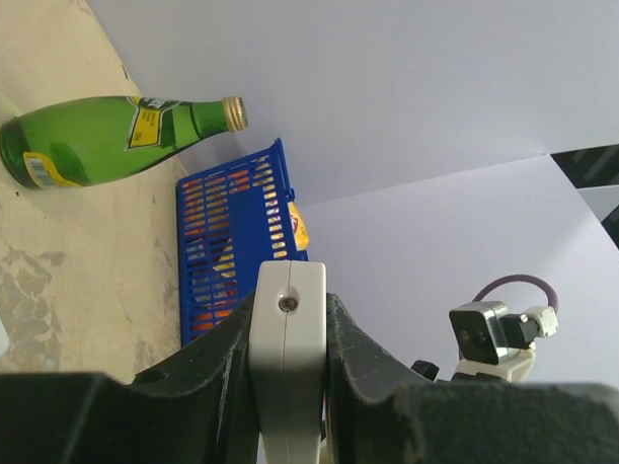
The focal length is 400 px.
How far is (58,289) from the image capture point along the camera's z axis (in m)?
0.336

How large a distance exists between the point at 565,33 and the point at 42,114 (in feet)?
2.690

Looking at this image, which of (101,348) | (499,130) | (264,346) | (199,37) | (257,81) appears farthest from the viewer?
(499,130)

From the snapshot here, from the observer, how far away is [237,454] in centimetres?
8.7

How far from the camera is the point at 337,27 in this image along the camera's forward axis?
61.3 centimetres

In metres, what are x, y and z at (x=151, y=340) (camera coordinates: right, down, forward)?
(-0.198, 0.136, 0.493)

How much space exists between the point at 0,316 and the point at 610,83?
109.9cm

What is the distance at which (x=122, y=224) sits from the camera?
0.484 metres

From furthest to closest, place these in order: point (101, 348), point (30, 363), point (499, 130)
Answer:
point (499, 130)
point (101, 348)
point (30, 363)

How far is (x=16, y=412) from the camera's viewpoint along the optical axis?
3.1cm

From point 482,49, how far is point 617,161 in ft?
7.515

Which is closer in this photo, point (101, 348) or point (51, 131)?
point (51, 131)

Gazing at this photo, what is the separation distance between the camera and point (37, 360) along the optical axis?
294 mm

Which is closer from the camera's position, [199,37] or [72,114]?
[72,114]

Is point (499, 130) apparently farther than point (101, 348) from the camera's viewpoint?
Yes

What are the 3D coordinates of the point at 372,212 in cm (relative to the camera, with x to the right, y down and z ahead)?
(16.0, -5.0, 100.5)

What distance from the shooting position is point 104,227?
439 mm

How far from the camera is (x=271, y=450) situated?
12.8 centimetres

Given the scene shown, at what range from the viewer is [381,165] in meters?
0.948

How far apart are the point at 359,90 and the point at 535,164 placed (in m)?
0.589

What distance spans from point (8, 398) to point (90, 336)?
0.391 m

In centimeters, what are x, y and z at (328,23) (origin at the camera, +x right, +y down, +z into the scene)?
(3.0, -31.9, 60.5)

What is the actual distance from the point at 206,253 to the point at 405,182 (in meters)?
0.589
